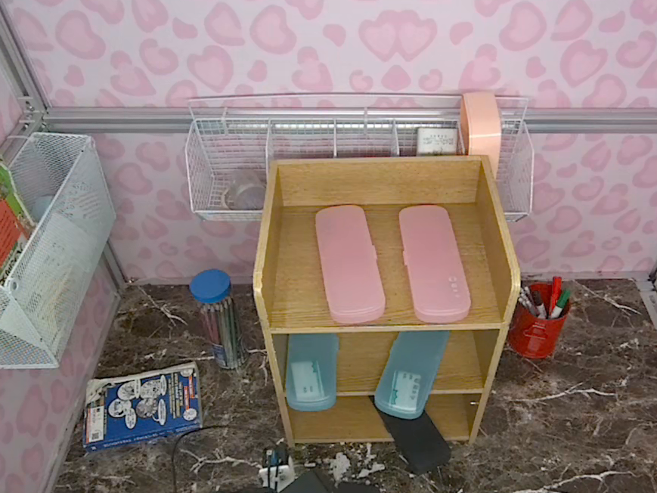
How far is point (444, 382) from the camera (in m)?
0.86
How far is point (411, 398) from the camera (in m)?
0.82
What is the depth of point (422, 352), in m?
0.88
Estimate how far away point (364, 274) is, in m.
0.77
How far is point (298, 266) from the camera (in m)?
0.81
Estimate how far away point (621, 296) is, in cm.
120.4
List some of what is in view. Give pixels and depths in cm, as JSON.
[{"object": "wooden three-tier shelf", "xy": [387, 289], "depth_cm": 77.7}, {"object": "red pen cup", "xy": [537, 319], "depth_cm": 103.3}]
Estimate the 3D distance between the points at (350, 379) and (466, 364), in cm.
18.4
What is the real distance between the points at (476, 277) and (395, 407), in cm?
21.8
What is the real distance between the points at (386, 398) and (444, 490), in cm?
22.1
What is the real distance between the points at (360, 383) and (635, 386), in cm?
55.2
